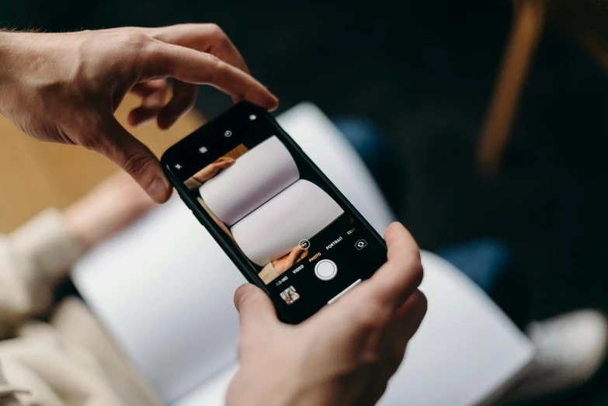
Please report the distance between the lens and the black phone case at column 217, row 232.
46.0 centimeters, roughly.
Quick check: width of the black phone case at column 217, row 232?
Approximately 7.9 centimeters.
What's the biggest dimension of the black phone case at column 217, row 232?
Somewhere around 14.5 centimeters.
